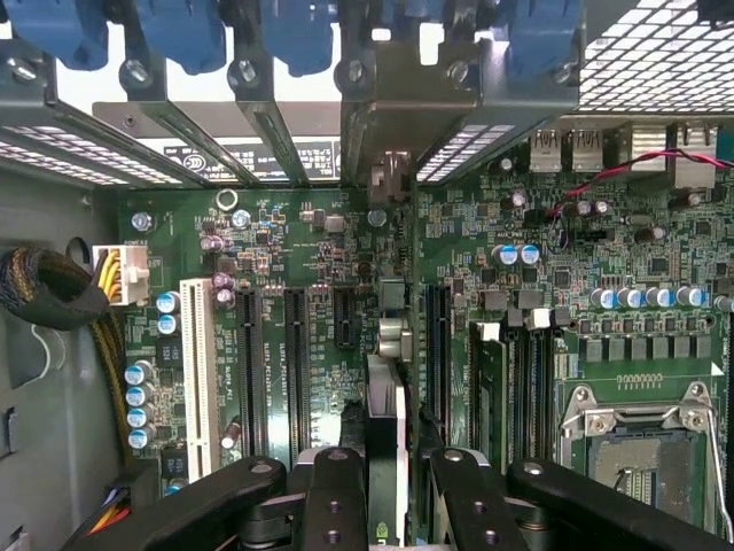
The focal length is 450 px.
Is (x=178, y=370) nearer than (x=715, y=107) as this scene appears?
No

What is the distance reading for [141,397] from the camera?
0.187 metres

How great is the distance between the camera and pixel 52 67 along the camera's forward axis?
0.271 ft

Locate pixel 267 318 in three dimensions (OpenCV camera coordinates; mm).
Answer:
(-43, 16, 196)

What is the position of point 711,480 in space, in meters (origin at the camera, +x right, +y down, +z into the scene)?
(0.163, 0.094, 0.211)

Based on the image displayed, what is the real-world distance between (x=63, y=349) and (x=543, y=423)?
0.193 m

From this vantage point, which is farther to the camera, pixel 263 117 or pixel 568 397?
pixel 568 397

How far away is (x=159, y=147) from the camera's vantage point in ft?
0.406

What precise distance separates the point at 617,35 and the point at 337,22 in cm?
6.7

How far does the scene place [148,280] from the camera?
19.1 centimetres

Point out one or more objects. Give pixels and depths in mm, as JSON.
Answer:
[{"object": "green motherboard", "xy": [549, 288], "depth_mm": 202}, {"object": "gpu", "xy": [385, 402], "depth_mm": 138}]

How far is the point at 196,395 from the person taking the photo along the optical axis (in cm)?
18.6

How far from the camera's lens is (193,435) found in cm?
18.5

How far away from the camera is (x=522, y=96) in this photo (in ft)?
0.290

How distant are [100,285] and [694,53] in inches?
7.55

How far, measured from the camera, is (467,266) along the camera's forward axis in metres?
0.200

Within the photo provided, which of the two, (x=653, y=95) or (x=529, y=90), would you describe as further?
(x=653, y=95)

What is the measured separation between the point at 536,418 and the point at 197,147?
178mm
